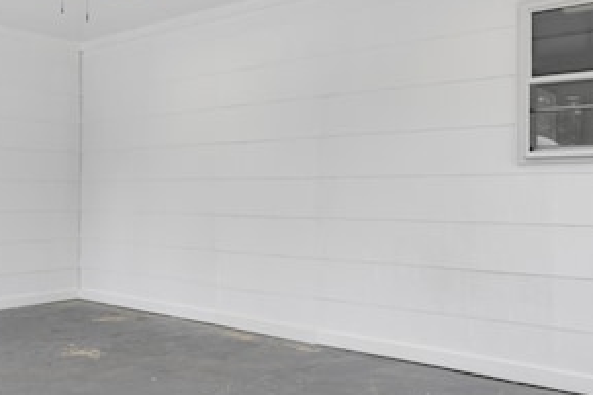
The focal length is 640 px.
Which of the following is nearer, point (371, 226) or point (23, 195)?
point (371, 226)

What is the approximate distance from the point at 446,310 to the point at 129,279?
3021 mm

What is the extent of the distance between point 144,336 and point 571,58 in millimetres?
3392

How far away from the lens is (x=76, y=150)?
627 centimetres

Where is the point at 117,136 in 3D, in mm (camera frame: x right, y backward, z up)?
(-1717, -5970, 585)

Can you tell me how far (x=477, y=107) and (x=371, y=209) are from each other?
965 mm

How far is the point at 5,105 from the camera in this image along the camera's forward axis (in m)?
5.64

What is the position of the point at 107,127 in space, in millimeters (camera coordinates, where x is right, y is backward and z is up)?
(-1843, -6053, 674)

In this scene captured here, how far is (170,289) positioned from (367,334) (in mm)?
1920

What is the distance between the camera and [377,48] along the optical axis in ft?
14.6

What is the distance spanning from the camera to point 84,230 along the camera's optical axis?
625 centimetres

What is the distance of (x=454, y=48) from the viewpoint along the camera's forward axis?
413 centimetres

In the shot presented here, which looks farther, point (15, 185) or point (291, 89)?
point (15, 185)

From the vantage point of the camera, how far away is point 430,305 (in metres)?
4.22

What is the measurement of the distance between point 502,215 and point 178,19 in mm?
3143

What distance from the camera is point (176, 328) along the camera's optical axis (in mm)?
5072

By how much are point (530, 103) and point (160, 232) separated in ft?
10.6

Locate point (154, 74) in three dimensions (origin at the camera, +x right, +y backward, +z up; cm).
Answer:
(-130, -568, 111)

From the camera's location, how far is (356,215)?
14.9 ft

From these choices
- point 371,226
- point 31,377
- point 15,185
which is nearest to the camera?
point 31,377

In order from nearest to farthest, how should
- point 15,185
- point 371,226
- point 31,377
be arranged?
point 31,377
point 371,226
point 15,185

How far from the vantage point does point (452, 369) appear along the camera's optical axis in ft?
13.5

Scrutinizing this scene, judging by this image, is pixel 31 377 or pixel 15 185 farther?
pixel 15 185
